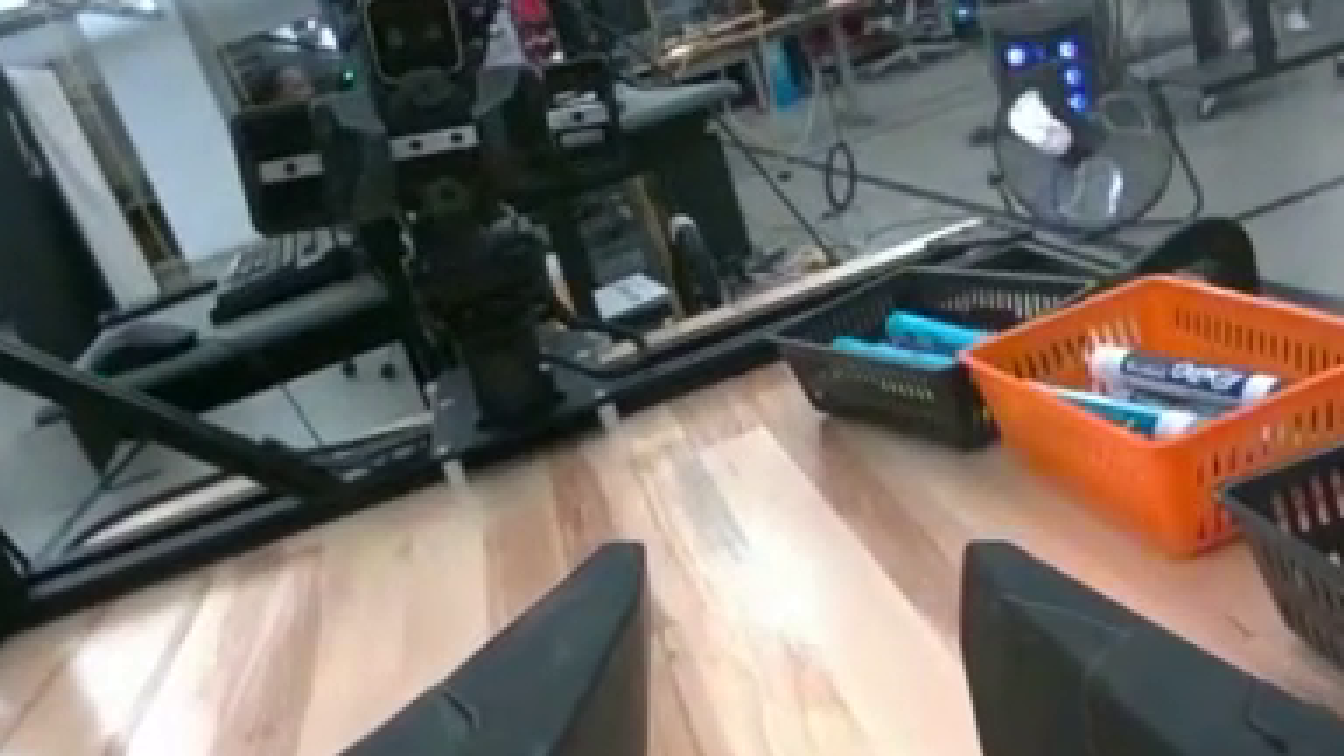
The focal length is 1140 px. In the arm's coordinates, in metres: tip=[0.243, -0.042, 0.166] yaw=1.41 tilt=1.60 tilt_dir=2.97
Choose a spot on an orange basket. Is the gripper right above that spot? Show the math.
Orange basket: pixel (1149, 481)
Going straight down, the gripper lands: below the image
Gap right in the image ≈ 0.123 m
Gap up in the image ≈ 0.285 m
Image right, in the arm's axes = (cos(yaw), sin(yaw)) = (cos(1.41), sin(1.41)) = (0.160, 0.987)
Image up, in the arm's axes = (-sin(yaw), cos(yaw)) = (-0.987, 0.160)
Move = gap right × image right + gap up × image up = 0.123 × (0.160, 0.987) + 0.285 × (-0.987, 0.160) = (-0.262, 0.167) m
New position = tip + move = (0.243, -0.042) + (-0.262, 0.167) = (-0.019, 0.125) m
Distance to move = √((-0.262)² + 0.167²) = 0.311 m
Lined up (within 0.02 m)? 0.311 ≥ 0.02, so no
